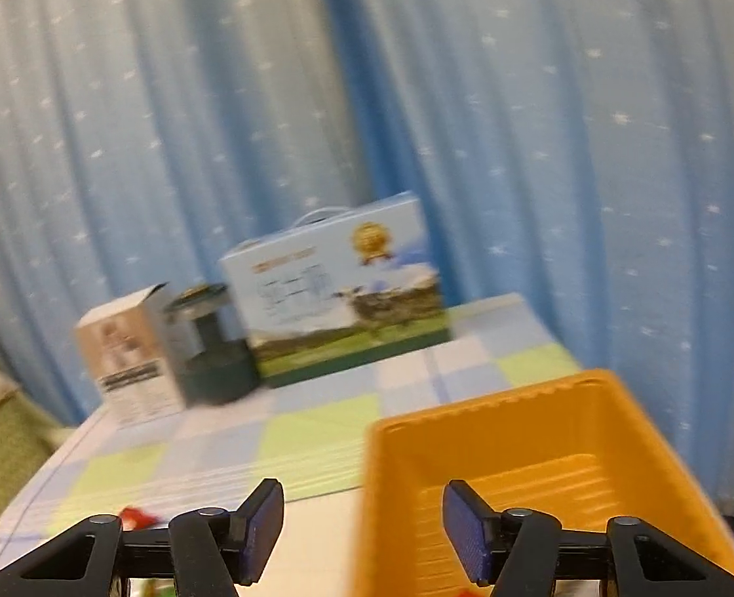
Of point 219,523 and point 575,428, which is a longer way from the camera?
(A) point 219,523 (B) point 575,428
(B) point 575,428
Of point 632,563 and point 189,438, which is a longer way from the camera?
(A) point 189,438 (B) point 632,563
(A) point 189,438
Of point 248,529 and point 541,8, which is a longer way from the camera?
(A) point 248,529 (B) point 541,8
(B) point 541,8
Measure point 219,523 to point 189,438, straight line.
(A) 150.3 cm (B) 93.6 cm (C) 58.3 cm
(C) 58.3 cm
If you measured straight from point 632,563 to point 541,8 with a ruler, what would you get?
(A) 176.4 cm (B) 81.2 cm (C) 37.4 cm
(B) 81.2 cm
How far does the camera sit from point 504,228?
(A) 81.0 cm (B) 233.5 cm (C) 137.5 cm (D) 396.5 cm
(A) 81.0 cm
